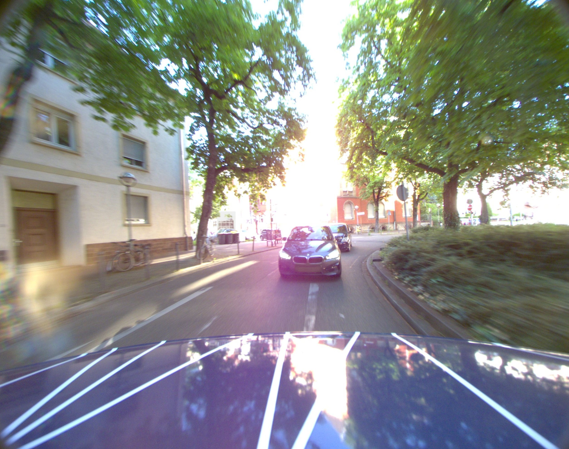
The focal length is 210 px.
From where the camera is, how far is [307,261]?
5339mm

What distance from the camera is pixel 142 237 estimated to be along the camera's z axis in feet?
37.1

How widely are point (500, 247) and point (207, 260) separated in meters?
10.5

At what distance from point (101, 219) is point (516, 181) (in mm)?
25661

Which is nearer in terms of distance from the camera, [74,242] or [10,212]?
[10,212]

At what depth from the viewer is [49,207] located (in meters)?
8.82

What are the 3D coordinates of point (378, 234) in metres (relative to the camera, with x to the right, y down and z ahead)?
(12.25, 1.26, 26.55)

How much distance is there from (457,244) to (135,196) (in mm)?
13739

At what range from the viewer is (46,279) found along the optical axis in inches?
292

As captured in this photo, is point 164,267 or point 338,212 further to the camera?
point 338,212

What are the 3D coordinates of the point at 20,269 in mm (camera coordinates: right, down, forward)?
(-9599, 1632, 7674)

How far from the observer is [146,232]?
11.5 m

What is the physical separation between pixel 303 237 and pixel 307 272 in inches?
95.7

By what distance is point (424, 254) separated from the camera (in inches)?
178

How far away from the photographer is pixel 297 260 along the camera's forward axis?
17.7 ft

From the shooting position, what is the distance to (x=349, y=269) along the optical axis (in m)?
7.38

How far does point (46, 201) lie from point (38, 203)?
615 millimetres

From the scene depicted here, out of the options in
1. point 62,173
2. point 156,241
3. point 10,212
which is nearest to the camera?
point 10,212

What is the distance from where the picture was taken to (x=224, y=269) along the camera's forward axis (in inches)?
334

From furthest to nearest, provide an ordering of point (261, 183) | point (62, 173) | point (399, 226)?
point (399, 226), point (261, 183), point (62, 173)

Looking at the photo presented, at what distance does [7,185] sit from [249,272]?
338 inches

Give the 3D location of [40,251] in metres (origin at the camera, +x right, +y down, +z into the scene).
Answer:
(-9.49, 1.08, 8.21)
